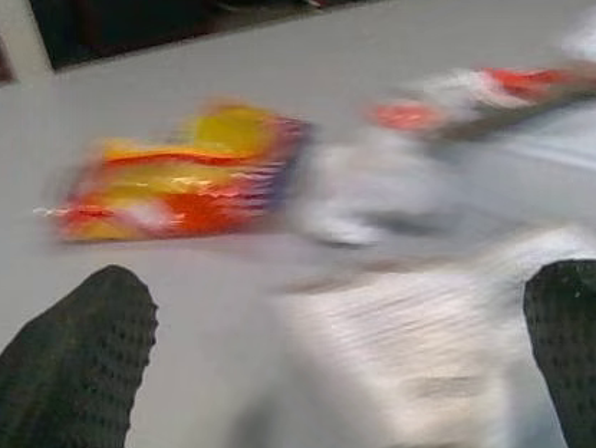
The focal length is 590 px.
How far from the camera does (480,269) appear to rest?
0.179 meters

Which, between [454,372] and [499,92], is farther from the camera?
[499,92]

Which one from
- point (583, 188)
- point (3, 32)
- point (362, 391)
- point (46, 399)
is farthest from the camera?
point (3, 32)

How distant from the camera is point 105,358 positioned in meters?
0.079

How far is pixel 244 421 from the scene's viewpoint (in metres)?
0.164

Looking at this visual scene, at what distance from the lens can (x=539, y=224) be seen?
239 millimetres

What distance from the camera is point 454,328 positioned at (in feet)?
0.527

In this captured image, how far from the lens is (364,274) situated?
0.177m

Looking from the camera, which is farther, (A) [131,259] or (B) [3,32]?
(B) [3,32]

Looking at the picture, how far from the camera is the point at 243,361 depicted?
186mm

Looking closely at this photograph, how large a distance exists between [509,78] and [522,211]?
8.4 cm

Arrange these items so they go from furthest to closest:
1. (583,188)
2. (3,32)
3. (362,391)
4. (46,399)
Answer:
1. (3,32)
2. (583,188)
3. (362,391)
4. (46,399)

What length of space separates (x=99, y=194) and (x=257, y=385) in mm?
145

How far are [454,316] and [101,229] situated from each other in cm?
17.1

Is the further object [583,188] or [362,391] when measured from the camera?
[583,188]

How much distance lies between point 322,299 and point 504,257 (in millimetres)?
60

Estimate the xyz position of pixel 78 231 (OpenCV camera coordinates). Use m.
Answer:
(-0.102, 0.004, 0.266)

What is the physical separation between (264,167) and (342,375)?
0.445ft

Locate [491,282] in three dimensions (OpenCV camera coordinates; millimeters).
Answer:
(58, 18, 175)

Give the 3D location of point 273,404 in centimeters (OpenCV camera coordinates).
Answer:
(-0.7, 5.3, 16.9)

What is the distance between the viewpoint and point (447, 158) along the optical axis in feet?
0.774

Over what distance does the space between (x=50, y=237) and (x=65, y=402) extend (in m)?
0.233

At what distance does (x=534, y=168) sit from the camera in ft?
0.775
